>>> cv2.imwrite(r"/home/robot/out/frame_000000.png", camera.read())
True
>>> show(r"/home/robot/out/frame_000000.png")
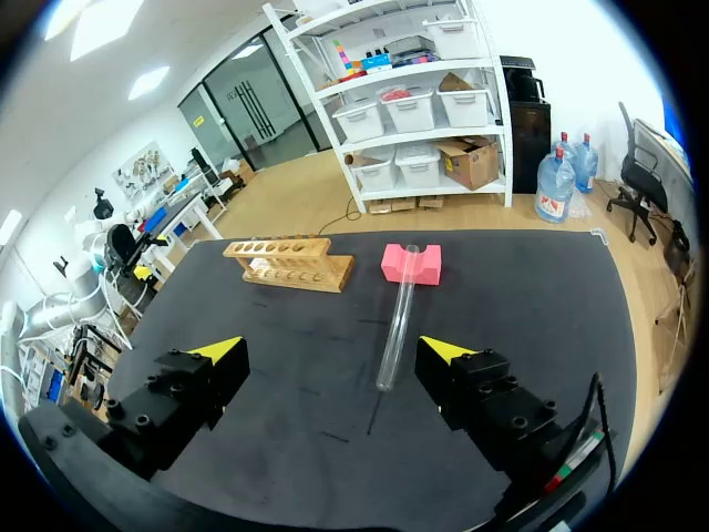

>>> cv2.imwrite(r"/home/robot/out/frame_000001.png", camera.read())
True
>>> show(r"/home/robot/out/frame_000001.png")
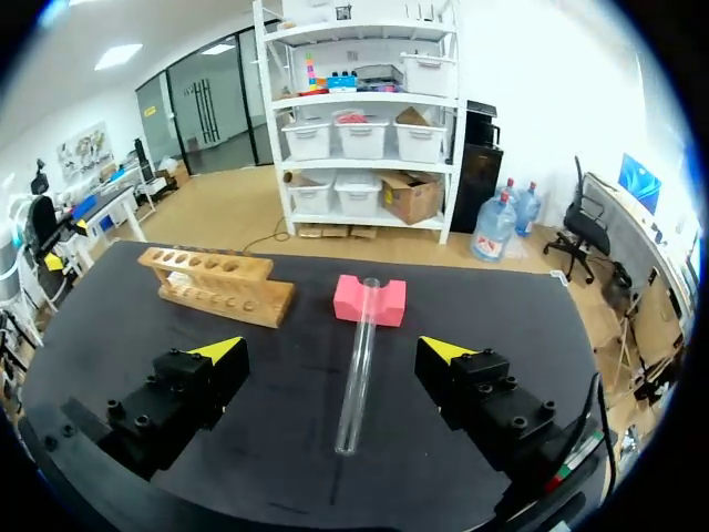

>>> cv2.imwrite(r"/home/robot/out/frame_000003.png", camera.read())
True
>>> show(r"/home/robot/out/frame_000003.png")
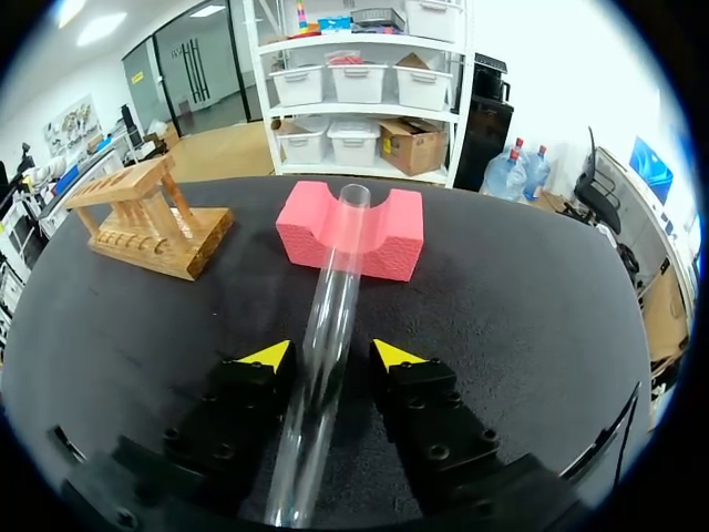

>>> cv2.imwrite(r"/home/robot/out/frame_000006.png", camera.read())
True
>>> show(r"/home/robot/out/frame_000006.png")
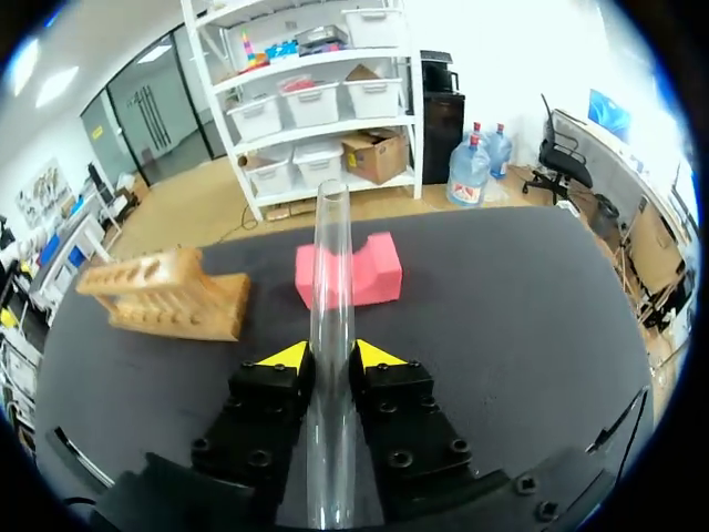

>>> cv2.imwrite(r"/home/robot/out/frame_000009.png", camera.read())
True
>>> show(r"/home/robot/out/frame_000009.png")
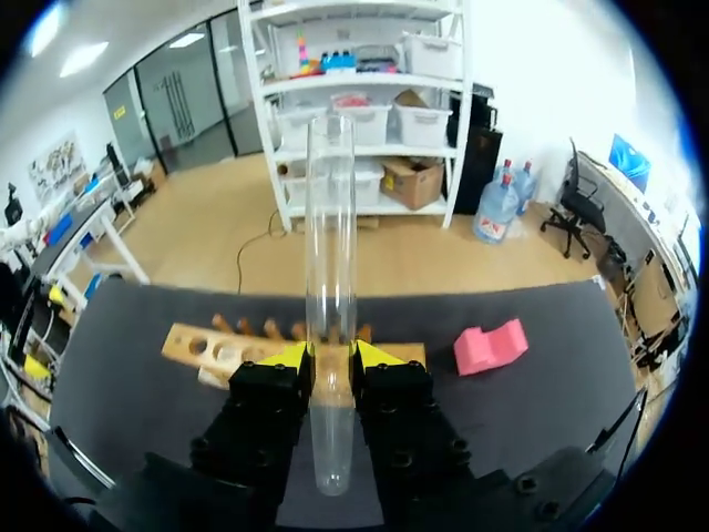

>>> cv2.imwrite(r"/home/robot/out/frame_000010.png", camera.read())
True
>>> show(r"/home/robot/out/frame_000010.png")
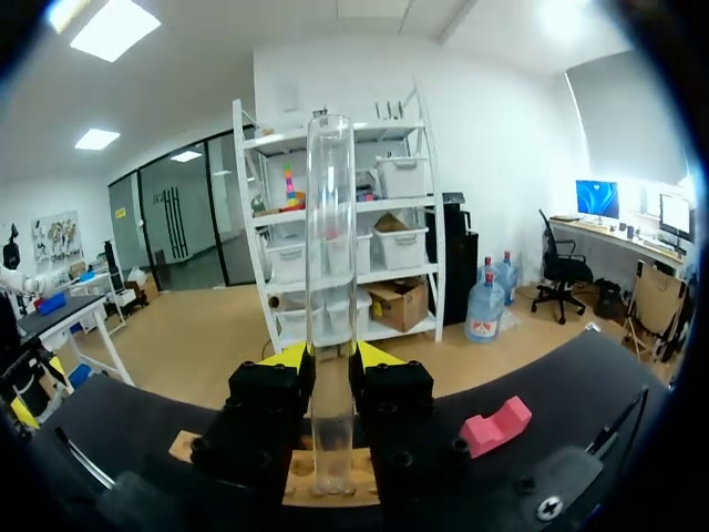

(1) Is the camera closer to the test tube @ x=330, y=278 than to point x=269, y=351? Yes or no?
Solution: yes
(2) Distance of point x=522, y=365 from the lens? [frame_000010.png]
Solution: 40.4 inches, roughly.
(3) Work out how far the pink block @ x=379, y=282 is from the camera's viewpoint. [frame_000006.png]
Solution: It's roughly 7.0 inches from the lens.
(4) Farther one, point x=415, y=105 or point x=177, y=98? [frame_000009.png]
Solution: Looks like point x=177, y=98.
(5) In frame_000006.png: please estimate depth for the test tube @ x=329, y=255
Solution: I'd say 4.6 inches.
